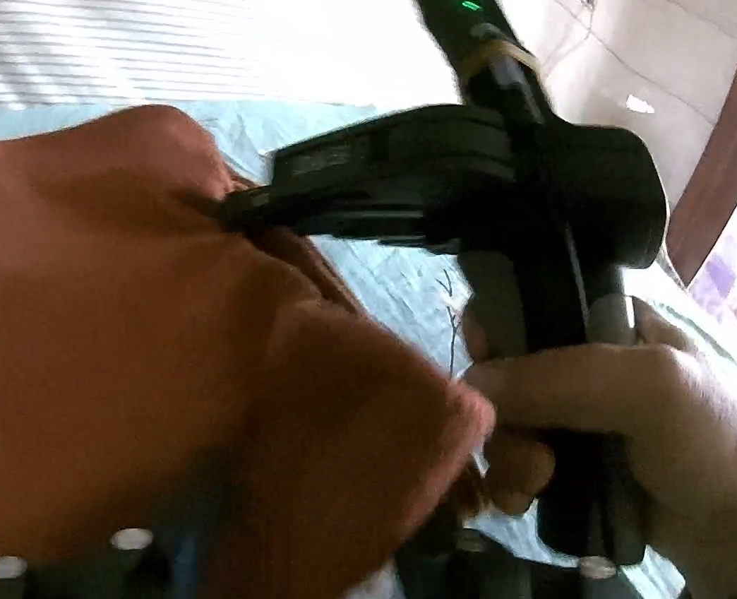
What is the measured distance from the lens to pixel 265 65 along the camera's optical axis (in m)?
0.430

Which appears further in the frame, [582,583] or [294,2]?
[294,2]

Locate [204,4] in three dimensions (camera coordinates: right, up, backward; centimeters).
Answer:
(-14.8, 30.4, -34.3)

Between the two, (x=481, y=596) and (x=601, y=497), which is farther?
(x=601, y=497)

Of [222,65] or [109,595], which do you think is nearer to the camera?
[109,595]

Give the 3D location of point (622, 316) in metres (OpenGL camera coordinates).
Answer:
(0.067, -0.003, -0.101)

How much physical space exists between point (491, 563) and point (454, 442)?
25mm

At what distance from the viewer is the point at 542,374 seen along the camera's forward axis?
100 millimetres

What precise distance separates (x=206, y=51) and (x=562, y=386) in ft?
1.447

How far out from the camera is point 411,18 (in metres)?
0.542

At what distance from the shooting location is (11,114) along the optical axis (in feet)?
0.854

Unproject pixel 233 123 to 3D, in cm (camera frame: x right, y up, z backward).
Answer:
(-12.0, 16.8, -37.1)

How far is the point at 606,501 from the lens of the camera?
95mm

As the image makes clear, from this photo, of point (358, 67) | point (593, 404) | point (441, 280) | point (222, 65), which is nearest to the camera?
point (593, 404)

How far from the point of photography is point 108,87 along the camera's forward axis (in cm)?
32.9

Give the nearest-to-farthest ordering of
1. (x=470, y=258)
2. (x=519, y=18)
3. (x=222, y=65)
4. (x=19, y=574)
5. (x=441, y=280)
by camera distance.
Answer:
(x=19, y=574) < (x=470, y=258) < (x=441, y=280) < (x=222, y=65) < (x=519, y=18)

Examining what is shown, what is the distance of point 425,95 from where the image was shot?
0.629 meters

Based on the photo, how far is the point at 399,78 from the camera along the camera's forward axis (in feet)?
1.910

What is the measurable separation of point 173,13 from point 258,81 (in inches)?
5.15

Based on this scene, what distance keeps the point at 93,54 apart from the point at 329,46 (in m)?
0.283

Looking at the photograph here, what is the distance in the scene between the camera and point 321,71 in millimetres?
490

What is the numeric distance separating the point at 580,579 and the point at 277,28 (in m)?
0.524

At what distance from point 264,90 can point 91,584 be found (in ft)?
1.623
